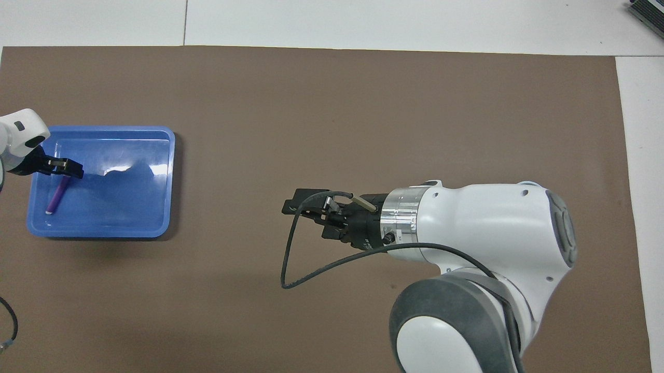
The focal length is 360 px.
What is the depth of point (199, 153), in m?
0.891
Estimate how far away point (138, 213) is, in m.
0.858
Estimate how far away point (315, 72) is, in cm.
93.0
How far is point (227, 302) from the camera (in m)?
0.842
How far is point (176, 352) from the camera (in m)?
0.817
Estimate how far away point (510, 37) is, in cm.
94.5
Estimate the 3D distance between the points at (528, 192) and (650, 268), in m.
0.814
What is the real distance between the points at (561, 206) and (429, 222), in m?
0.118
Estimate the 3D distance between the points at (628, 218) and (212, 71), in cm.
111.6
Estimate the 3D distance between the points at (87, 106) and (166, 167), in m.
0.271
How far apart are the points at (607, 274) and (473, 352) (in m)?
0.821
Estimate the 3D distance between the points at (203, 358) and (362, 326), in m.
0.374
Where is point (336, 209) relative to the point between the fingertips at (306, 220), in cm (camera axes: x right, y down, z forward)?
4.7, -2.3, -9.4
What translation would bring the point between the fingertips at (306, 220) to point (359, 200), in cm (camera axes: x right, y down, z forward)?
7.6, -3.5, -9.9
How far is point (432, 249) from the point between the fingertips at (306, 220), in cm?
23.3
